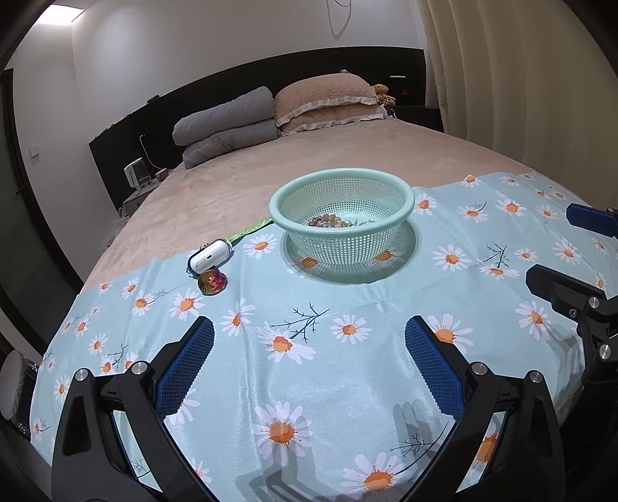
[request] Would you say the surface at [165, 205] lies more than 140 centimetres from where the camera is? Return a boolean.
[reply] false
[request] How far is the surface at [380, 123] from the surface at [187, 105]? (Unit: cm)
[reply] approximately 138.5 centimetres
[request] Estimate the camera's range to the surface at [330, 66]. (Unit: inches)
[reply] approximately 54.4 inches
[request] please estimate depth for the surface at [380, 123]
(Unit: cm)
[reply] approximately 114.0 centimetres
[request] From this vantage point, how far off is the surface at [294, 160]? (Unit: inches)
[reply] approximately 31.0 inches
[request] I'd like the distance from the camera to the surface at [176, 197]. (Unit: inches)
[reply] approximately 31.3 inches
